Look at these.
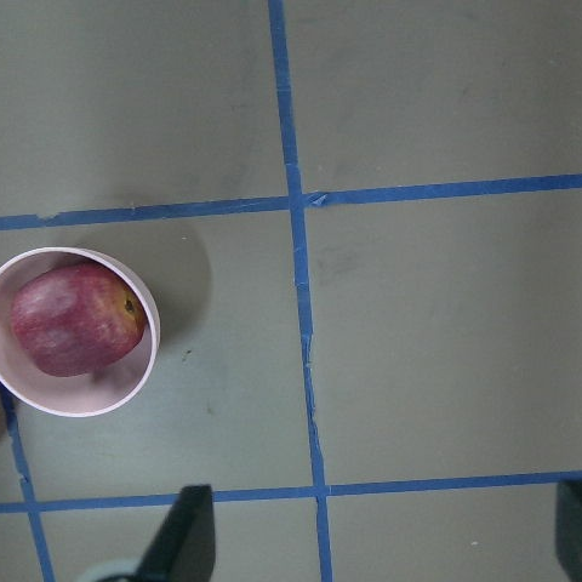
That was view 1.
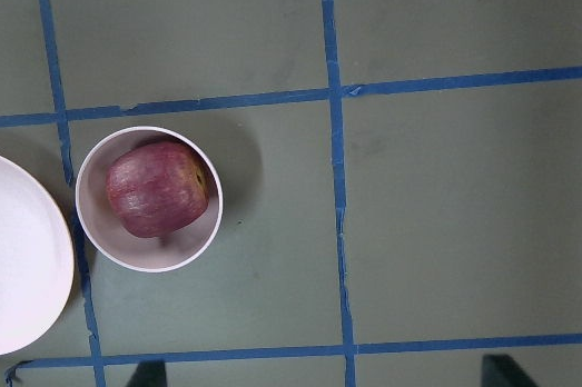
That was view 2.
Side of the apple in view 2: left.
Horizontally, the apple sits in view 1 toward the left.
